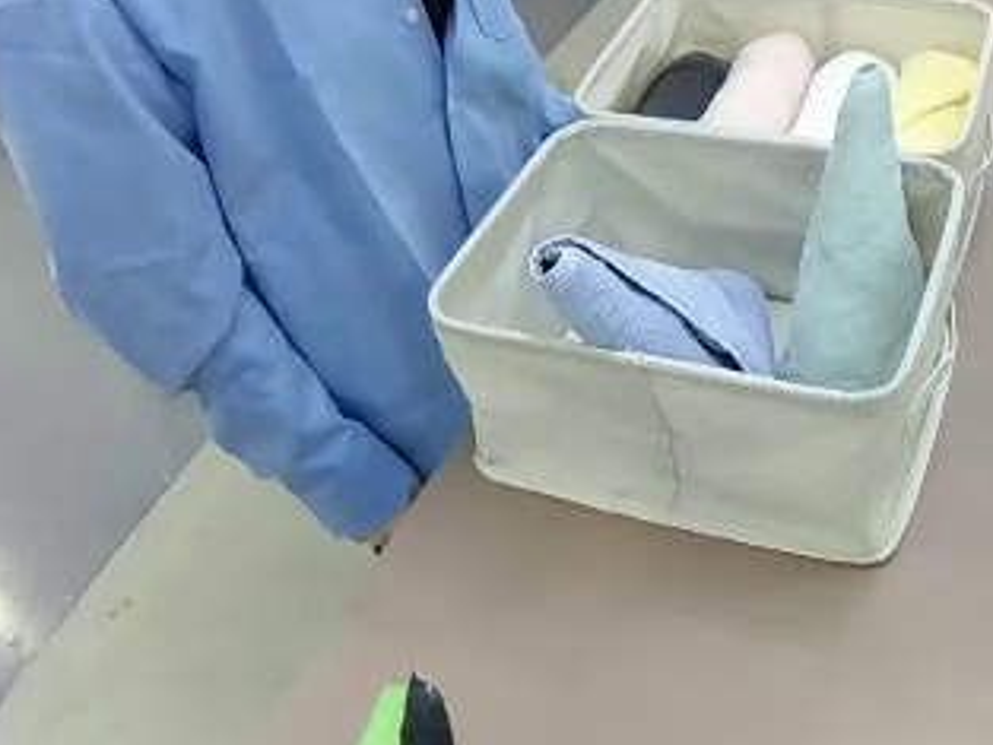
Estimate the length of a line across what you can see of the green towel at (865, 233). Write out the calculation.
Actual span ≈ 6.2 cm
Edges: (814, 223), (914, 243)
Span in the image = √((914 − 814)² + (243 − 223)²) = 102 px
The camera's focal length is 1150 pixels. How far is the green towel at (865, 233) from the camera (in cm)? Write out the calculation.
Distance from the camera = focal length × actual span ÷ span in the image = 1150 × 6.2 ÷ 102 = 69.9 cm
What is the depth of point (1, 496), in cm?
203.6
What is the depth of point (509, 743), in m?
0.600
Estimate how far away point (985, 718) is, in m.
0.577
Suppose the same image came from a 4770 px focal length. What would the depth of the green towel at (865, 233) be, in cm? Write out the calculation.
Distance from the camera = focal length × actual span ÷ span in the image = 4770 × 6.2 ÷ 102 = 289.9 cm
